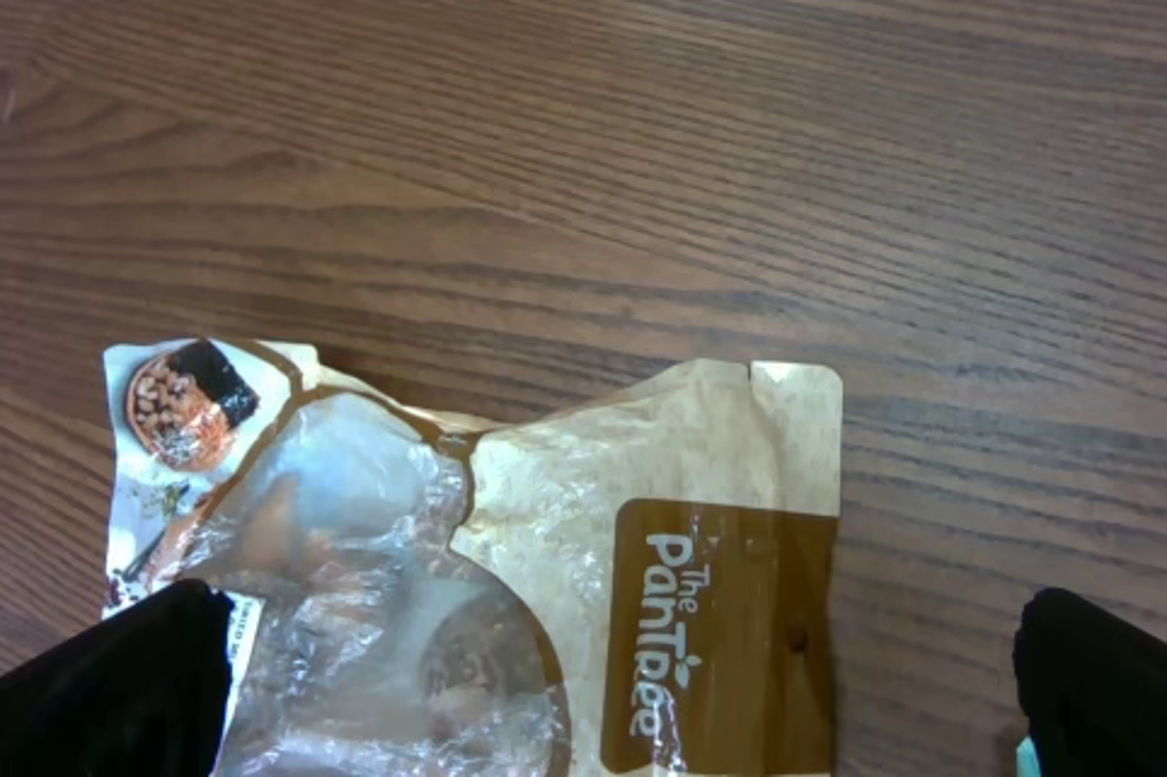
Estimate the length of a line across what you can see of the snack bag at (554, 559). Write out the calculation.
Physical size ≈ 21.8 cm
Endpoints: (111, 556), (830, 561)
Size in the image = √((830 - 111)² + (561 - 556)²) = 719 px
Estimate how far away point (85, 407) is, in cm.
29.2
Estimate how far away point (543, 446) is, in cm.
21.6
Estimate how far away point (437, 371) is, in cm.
26.2
